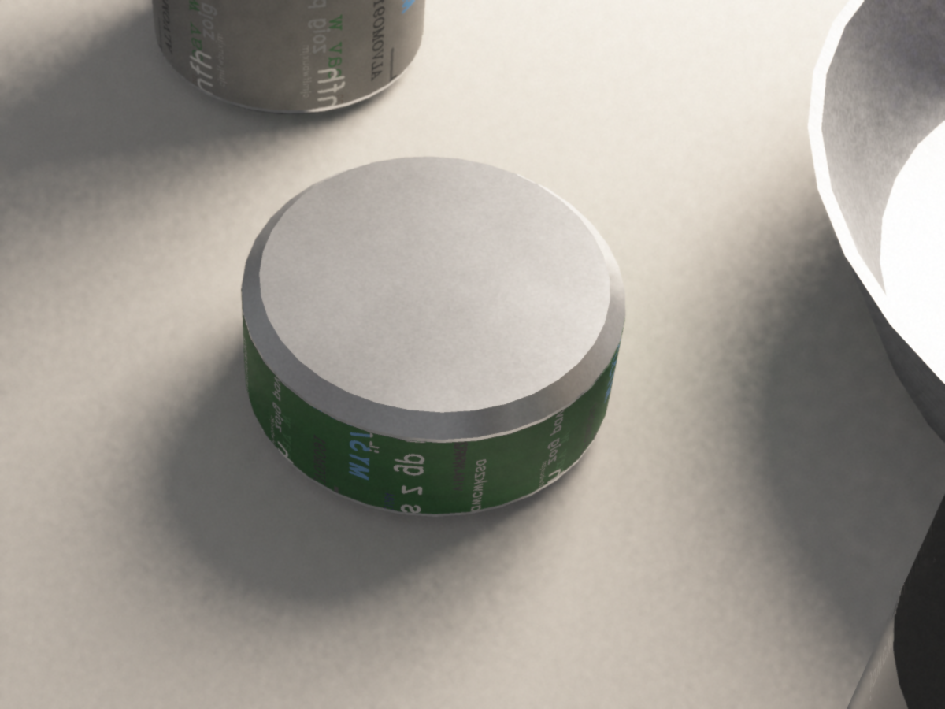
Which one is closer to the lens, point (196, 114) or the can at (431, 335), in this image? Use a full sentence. Looking at point (196, 114) and the can at (431, 335), what sits nearer the lens is the can at (431, 335).
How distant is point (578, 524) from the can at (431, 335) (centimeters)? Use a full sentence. The Euclidean distance from the can at (431, 335) to point (578, 524) measures 5.4 cm.
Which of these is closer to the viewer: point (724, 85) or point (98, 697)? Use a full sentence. Measured from the camera, the closer of point (724, 85) and point (98, 697) is point (98, 697).
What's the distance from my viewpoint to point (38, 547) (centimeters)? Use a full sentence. Point (38, 547) appears at a camera distance of 37.5 cm.
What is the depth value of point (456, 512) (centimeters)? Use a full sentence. Seen from the camera, point (456, 512) lies at a depth of 38.2 cm.
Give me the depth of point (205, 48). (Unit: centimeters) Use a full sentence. The camera sees point (205, 48) at a depth of 45.5 cm.
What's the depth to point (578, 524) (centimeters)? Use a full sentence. Point (578, 524) has a depth from the camera of 38.9 cm.
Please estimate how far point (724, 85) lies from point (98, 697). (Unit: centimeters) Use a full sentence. As the crow flies, point (724, 85) to point (98, 697) is 24.6 cm.
